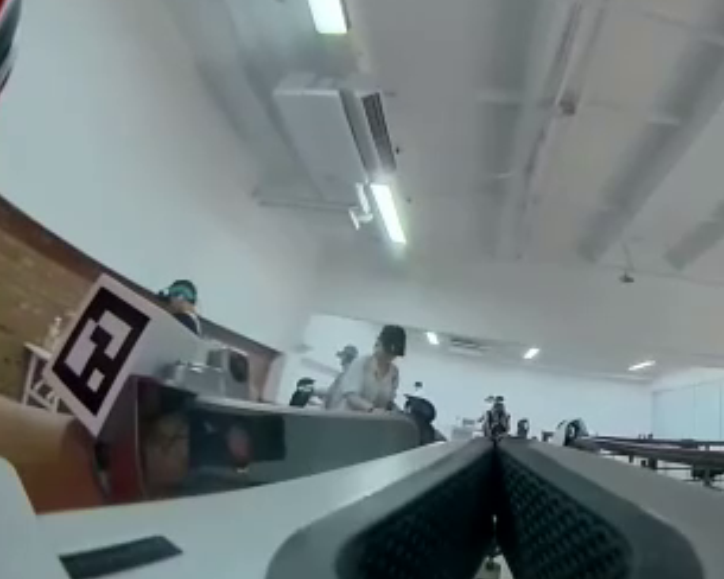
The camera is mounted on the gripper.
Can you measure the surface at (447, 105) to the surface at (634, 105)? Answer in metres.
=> 1.69 m
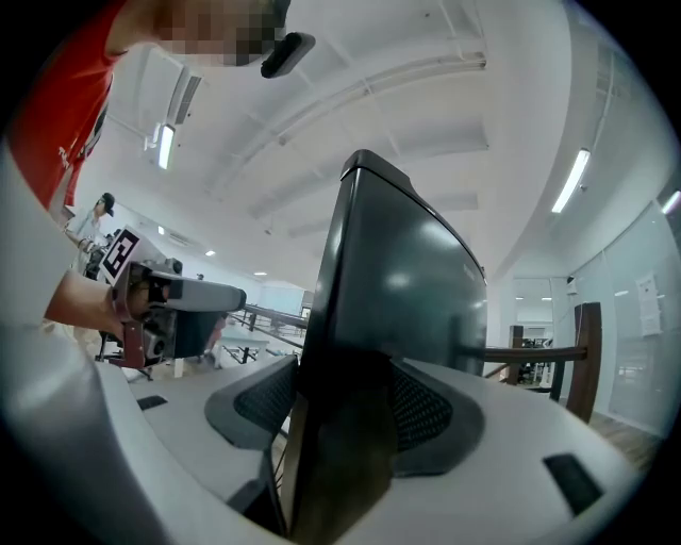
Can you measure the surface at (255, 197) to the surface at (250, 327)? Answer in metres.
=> 3.39 m
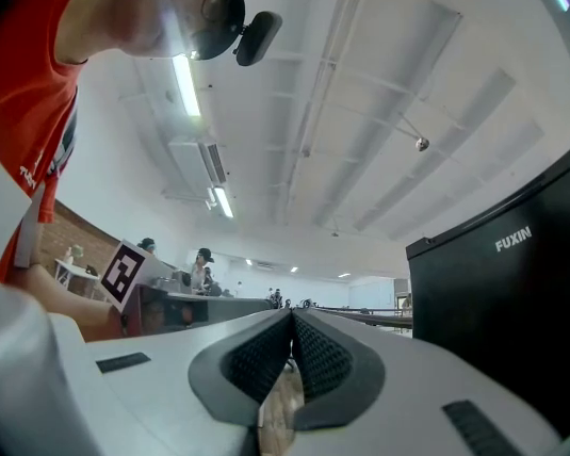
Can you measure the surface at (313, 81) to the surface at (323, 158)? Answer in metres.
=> 1.51 m
